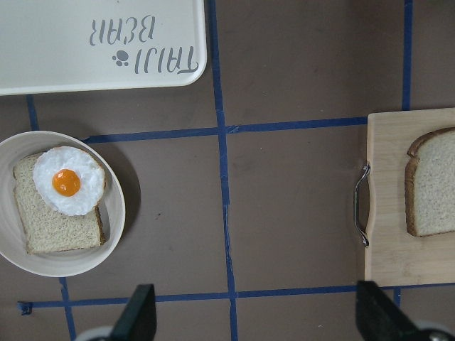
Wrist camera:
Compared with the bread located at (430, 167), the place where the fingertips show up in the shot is lower.
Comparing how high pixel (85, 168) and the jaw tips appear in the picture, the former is higher.
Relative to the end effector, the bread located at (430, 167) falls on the right.
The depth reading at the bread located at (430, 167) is 16.2 in.
